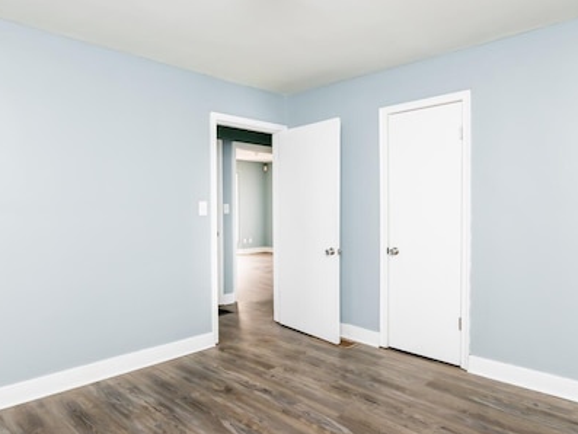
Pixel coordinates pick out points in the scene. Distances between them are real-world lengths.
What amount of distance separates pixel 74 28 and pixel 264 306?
3716 millimetres

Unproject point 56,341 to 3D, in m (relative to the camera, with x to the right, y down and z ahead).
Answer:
(-1.66, 0.89, 2.81)

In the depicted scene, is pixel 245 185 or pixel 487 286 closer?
pixel 487 286

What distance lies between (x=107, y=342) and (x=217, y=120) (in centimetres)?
217

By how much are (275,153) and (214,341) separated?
207cm

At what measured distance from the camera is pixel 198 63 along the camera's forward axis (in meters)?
3.39

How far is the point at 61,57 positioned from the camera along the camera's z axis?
2833mm

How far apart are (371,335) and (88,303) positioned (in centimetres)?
248

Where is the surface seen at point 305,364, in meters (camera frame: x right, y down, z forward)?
(0.13, 1.22, 3.30)

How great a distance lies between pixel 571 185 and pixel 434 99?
3.93ft

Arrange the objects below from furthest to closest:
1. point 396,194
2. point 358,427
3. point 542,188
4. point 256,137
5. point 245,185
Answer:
point 245,185, point 256,137, point 396,194, point 542,188, point 358,427

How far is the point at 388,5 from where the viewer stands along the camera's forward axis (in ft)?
7.97

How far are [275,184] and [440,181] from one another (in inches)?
70.7

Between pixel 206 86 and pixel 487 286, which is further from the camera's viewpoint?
pixel 206 86

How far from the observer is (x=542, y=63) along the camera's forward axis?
2.80m

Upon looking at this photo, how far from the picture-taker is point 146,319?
3.29 m

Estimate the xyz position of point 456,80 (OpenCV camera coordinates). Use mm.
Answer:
(1339, -1091, 3217)

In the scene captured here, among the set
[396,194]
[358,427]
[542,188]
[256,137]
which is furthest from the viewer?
[256,137]

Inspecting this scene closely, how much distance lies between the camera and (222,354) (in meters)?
3.52

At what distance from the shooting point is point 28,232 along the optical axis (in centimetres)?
269

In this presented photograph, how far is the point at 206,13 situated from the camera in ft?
8.24

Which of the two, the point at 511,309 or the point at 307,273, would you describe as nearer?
the point at 511,309

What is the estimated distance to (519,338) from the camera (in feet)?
9.60
